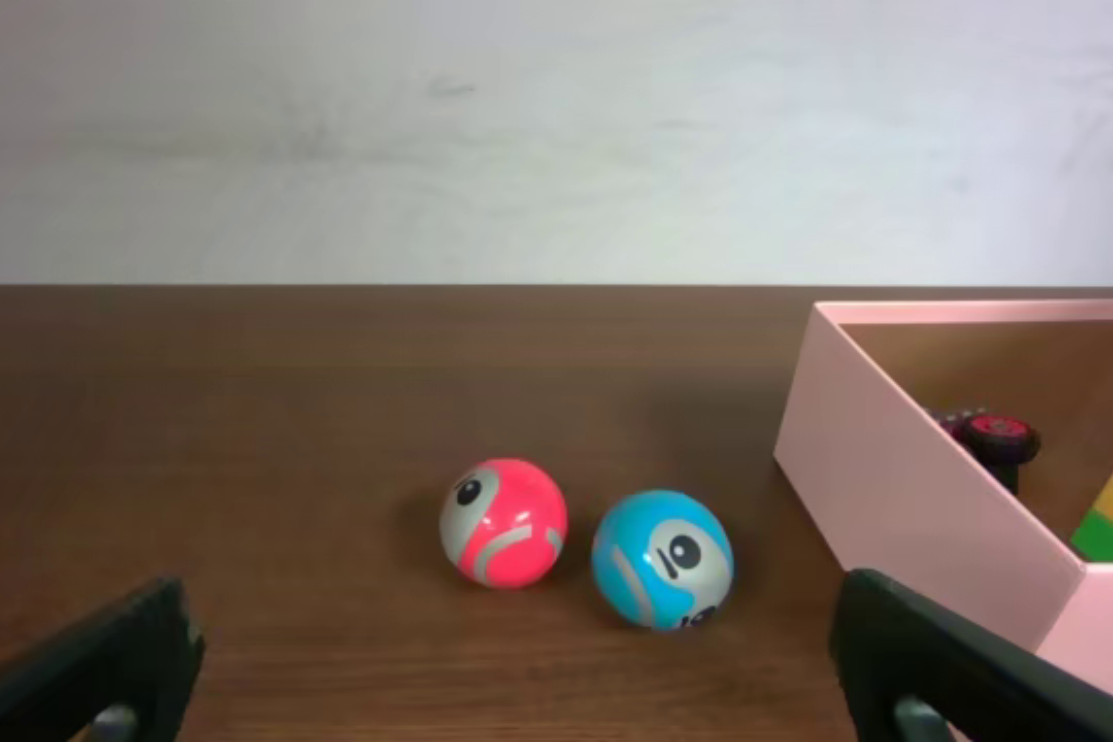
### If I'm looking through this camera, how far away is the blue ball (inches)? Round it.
11 inches

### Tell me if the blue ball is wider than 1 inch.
yes

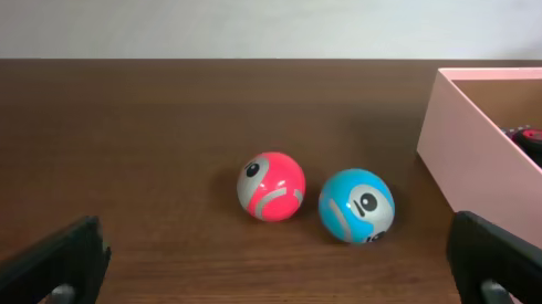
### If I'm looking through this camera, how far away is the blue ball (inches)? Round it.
11 inches

